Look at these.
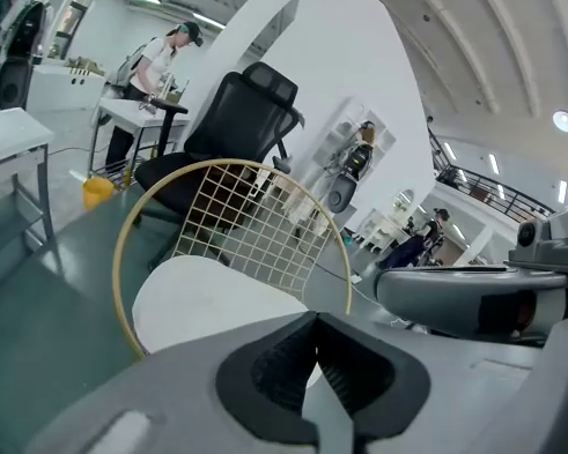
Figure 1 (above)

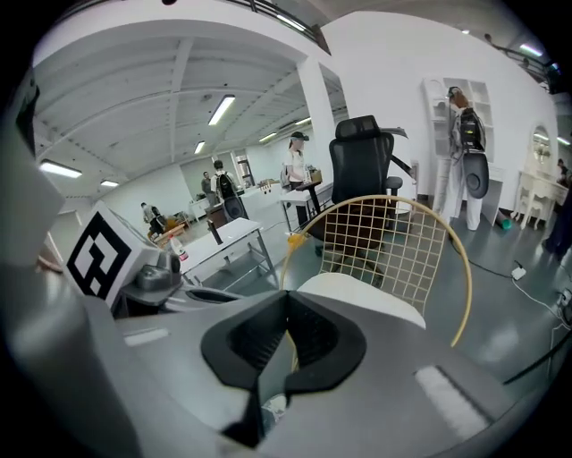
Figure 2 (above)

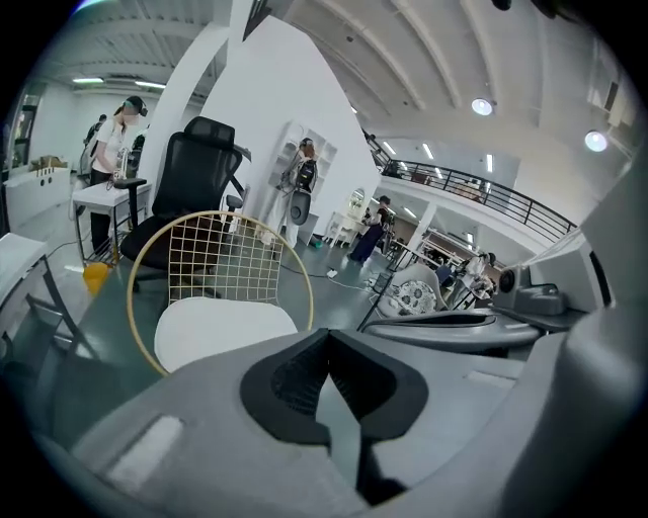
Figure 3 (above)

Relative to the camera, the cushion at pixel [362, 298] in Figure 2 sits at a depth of 0.37 m.
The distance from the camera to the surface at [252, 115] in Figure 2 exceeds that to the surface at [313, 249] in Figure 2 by 1.83 m.
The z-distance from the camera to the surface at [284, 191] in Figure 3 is 1.74 m.
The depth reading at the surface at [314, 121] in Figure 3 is 2.07 m.
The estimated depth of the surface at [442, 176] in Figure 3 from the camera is 3.79 m.
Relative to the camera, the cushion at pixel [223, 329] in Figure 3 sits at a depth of 0.37 m.
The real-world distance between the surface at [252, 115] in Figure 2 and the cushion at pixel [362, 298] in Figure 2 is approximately 4.64 m.
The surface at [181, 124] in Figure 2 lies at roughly 2.21 m from the camera.
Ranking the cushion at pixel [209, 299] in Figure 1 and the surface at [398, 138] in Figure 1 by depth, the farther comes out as the surface at [398, 138] in Figure 1.
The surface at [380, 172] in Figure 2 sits 0.81 m from the camera.
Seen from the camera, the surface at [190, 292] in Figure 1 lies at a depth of 0.35 m.
